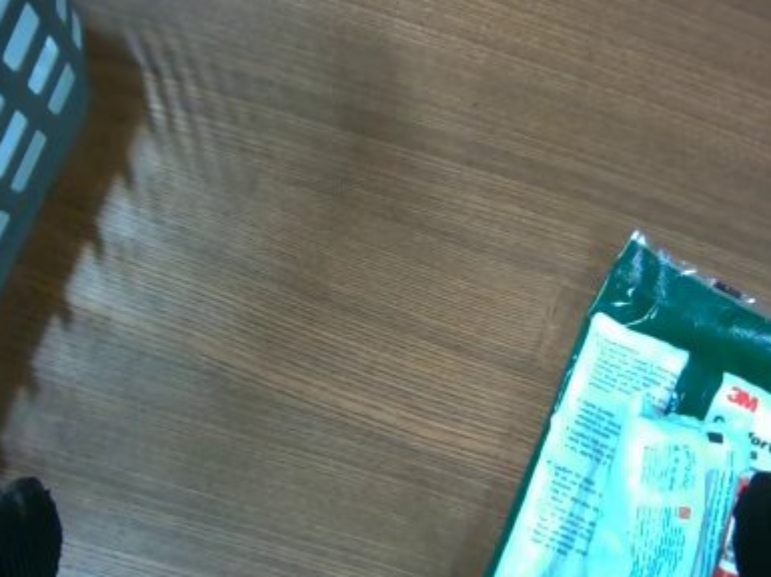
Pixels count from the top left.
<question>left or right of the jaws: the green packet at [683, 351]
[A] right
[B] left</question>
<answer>A</answer>
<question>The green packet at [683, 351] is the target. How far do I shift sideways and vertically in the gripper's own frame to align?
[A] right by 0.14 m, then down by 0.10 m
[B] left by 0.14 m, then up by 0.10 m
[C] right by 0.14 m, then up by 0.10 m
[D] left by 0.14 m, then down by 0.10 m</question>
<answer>A</answer>
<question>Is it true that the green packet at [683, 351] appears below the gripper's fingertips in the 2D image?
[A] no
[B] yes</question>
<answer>A</answer>
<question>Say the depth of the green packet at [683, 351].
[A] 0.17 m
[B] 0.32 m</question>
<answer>B</answer>
